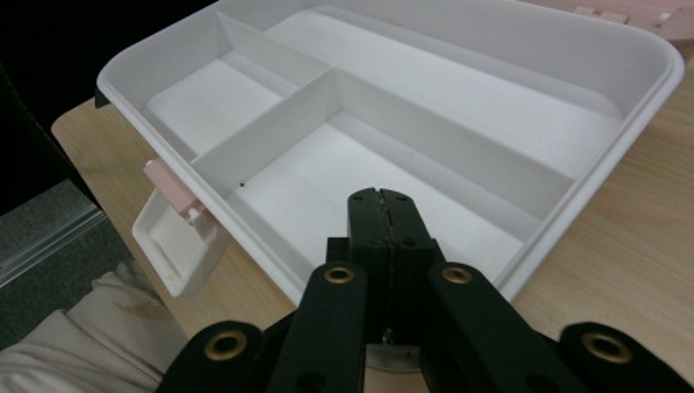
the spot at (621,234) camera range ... 222 millimetres
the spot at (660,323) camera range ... 189 millimetres
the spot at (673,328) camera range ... 187 millimetres
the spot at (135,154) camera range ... 344 millimetres
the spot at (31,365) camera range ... 286 millimetres
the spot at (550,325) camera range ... 197 millimetres
